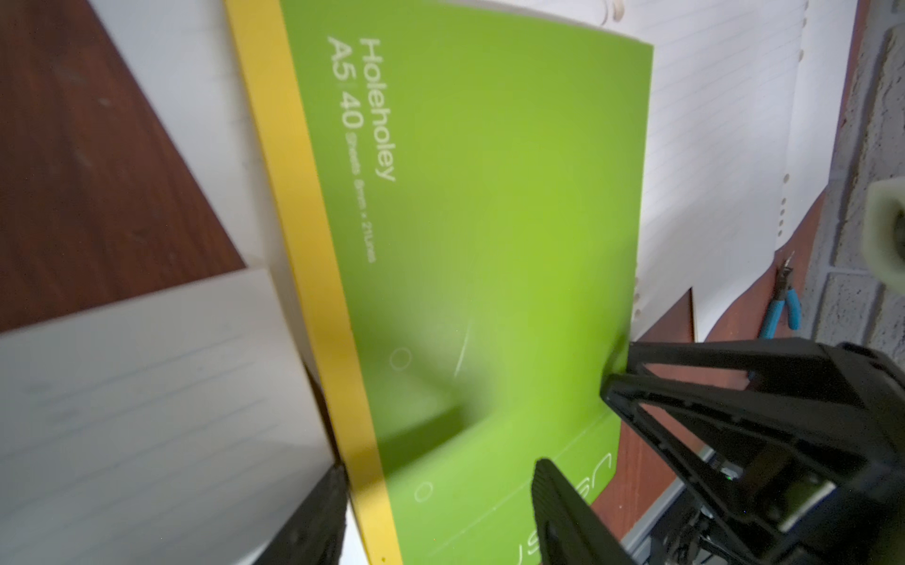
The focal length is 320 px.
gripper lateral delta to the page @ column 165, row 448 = left: 67 mm
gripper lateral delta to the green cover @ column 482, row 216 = right: 11 mm
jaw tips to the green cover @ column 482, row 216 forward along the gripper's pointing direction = 37 mm
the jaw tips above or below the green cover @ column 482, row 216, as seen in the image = below
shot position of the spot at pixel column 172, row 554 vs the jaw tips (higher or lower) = lower
